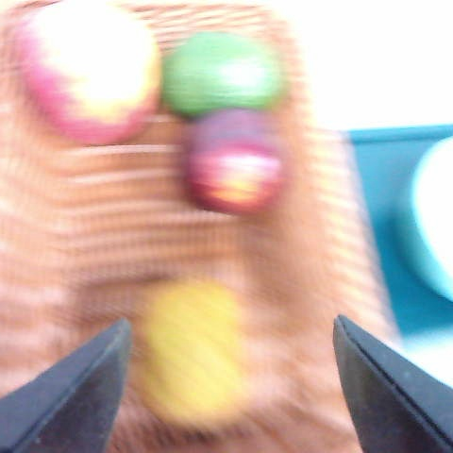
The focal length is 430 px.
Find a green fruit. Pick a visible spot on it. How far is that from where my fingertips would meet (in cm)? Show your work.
Where the fingertips would meet: at (237, 330), depth ≈ 12.3 cm
Green fruit: at (222, 73), depth ≈ 25.9 cm
Forward = object depth − fingertip depth = 25.9 − 12.3 = 13.6 cm
Right of the fingertips ≈ -0.8 cm
Down from the fingertips ≈ -12.3 cm
Total distance = √(forward² + right² + down²) = √(13.6² + (-0.8)² + (-12.3)²) = 18.4 cm
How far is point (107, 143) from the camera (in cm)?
27.2
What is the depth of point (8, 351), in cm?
20.4
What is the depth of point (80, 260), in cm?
25.5
